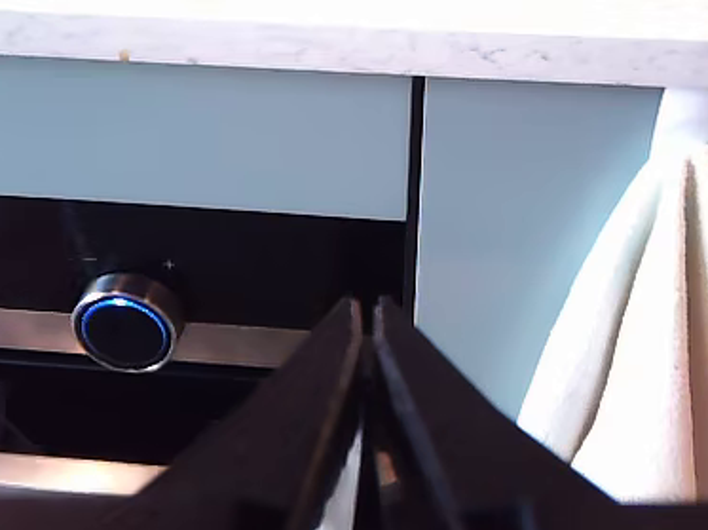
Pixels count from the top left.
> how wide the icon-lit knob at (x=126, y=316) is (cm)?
4.9
